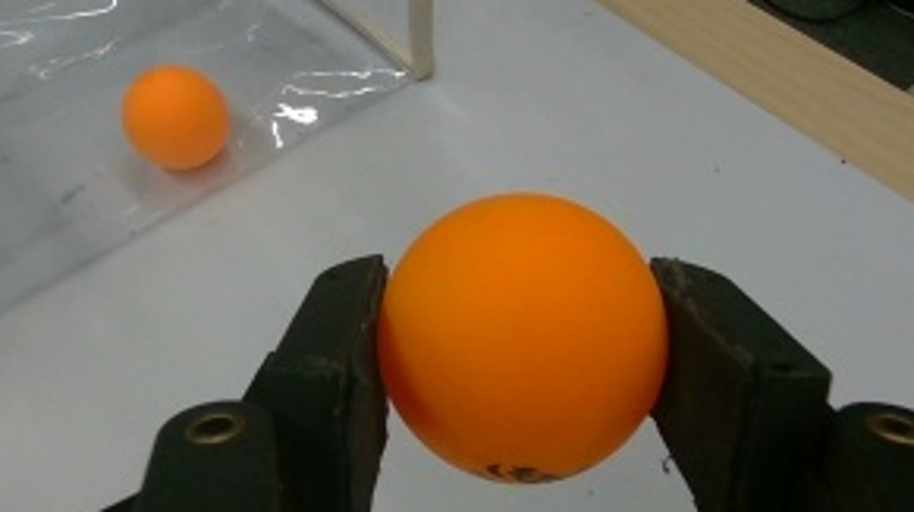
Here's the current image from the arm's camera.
Would a gripper entering from the left border of the photo reach the orange ball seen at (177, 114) sooner than one entering from the right border?
Answer:
Yes
If only the left half of the picture were kept, would the orange ball be cropped out?
Answer:
No
